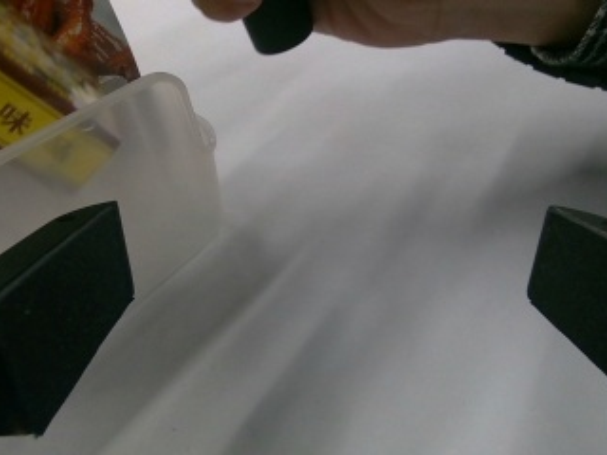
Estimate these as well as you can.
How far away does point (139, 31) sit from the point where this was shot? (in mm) About 352 millimetres.
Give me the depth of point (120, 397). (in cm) About 15.0 centimetres.
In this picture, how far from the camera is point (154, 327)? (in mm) About 168 millimetres.
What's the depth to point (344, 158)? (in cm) About 23.1 centimetres.
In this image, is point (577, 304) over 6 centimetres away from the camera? Yes.
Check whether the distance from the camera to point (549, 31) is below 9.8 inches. Yes.
